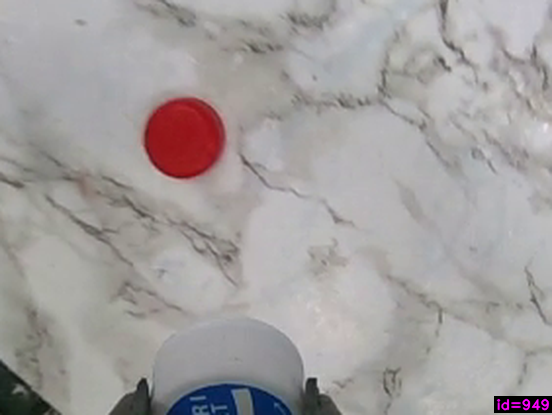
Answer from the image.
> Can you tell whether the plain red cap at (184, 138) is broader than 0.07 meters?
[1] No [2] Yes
1
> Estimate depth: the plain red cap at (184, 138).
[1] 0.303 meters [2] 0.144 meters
1
